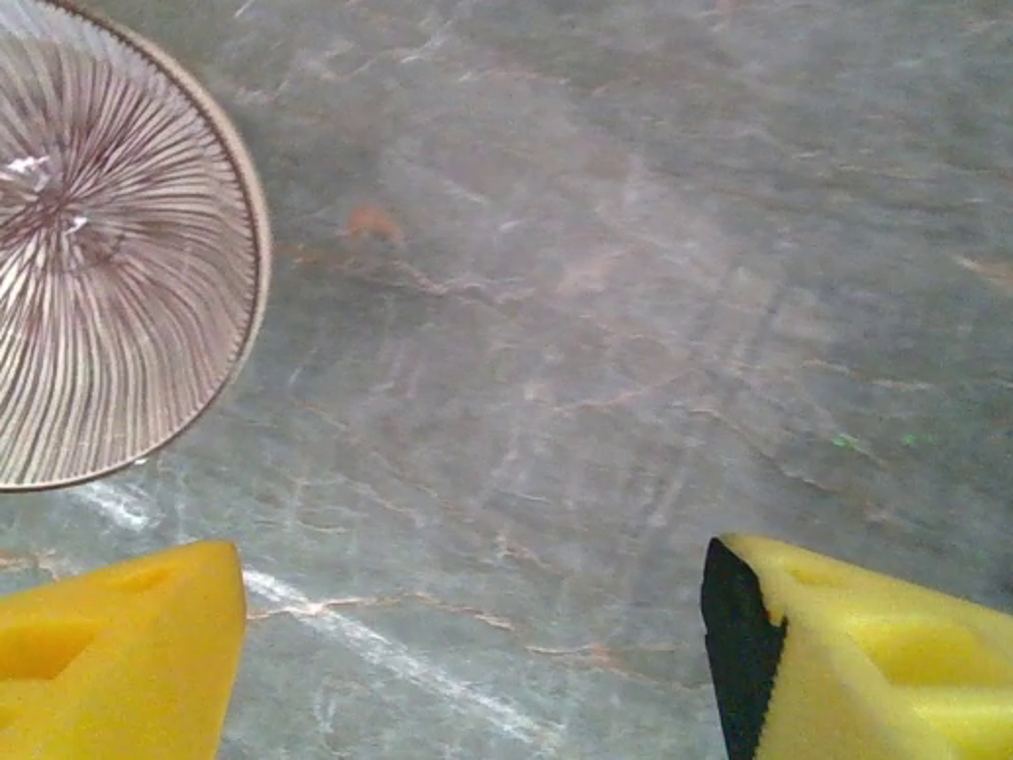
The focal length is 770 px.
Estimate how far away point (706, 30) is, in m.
0.258
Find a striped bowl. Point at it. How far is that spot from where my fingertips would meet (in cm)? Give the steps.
Where the fingertips would meet: at (470, 576), depth ≈ 9.4 cm
Striped bowl: at (20, 234), depth ≈ 20.7 cm
Forward = object depth - fingertip depth = 20.7 - 9.4 = 11.3 cm
Right of the fingertips ≈ -12.0 cm
Down from the fingertips ≈ -5.0 cm
Straight-line distance = √(forward² + right² + down²) = √(11.3² + (-12.0)² + (-5.0)²) = 17.2 cm
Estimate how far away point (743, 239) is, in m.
0.271
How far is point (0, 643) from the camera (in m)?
0.072
